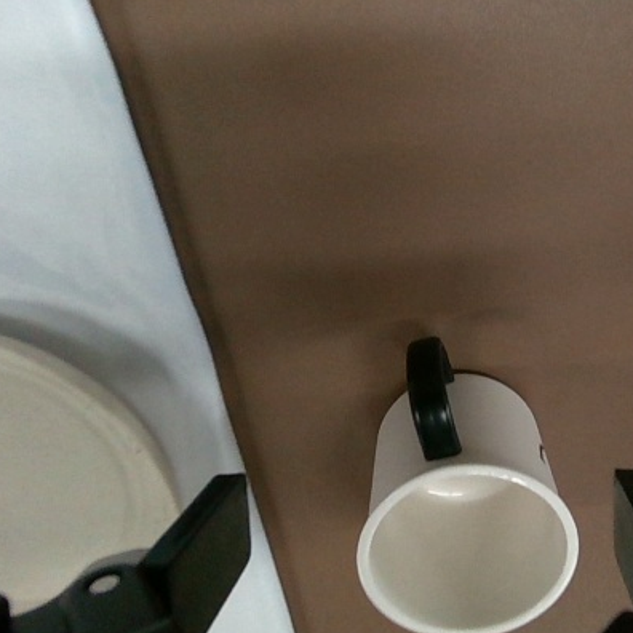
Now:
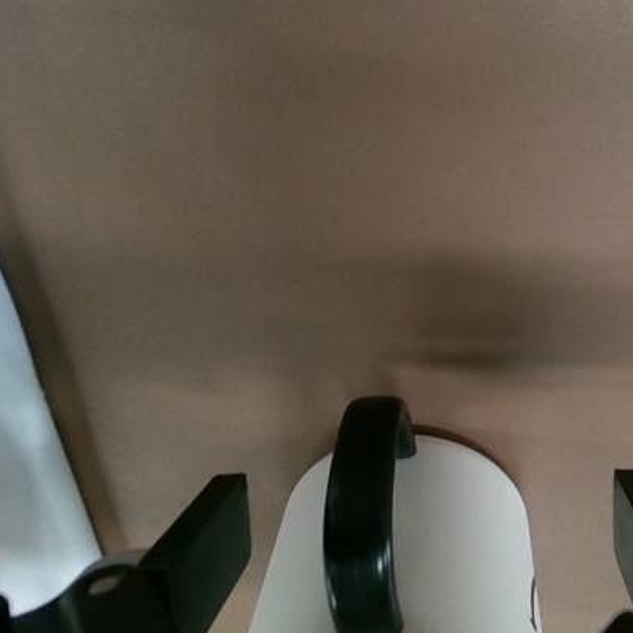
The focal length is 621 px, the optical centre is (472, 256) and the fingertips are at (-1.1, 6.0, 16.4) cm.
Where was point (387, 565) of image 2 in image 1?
[448, 416]
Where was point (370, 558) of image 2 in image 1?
[438, 413]
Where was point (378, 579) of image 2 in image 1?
[445, 424]
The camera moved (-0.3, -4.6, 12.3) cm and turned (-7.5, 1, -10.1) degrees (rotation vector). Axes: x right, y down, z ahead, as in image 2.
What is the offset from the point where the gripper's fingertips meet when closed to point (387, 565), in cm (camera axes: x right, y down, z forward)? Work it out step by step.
In image 1: (448, 416)
Lens distortion: small
Without the rotation = (448, 416) rotated by (7.5, -1, 10.1) degrees = (418, 325)
Shift in y = 325 - 565 = -240 px
Pixels from centre = 325 - 256 = 69 px
Depth = (focal length * move down - pixels from centre * move ahead) / shift = (621 * (-4.6) - 69 * 12.3) / (-240) = (-2856.6 - 848.7) / (-240) = -3705.3 / (-240) = 15.4 cm
Right of the camera = (x - centre x) * depth / focal length = (387 - 472) * 15.4 / 621 = -2.1 cm
Down from the camera = (y - centre y) * depth / focal length = (565 - 256) * 15.4 / 621 = 7.7 cm
From the fingertips = (right, down, depth) - fingertips = (-2.1, 7.7, 15.4) - (-1.1, 6.0, 16.4) = (-1.0, 1.7, -1.0) cm
Between the fingers? maybe
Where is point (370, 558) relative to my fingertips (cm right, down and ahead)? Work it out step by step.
In image 1: (438, 413)
Lens distortion: small
Without the rotation = (438, 413) rotated by (7.5, -1, 10.1) degrees = (409, 320)
Shift in y = 320 - 558 = -238 px
Pixels from centre = 320 - 256 = 64 px
Depth = (focal length * move down - pixels from centre * move ahead) / shift = (621 * (-4.6) - 64 * 12.3) / (-238) = (-2856.6 - 787.2) / (-238) = -3643.8 / (-238) = 15.3 cm
Right of the camera = (x - centre x) * depth / focal length = (370 - 472) * 15.3 / 621 = -2.5 cm
Down from the camera = (y - centre y) * depth / focal length = (558 - 256) * 15.3 / 621 = 7.4 cm
From the fingertips = (right, down, depth) - fingertips = (-2.5, 7.4, 15.3) - (-1.1, 6.0, 16.4) = (-1.4, 1.4, -1.1) cm
Between the fingers? maybe
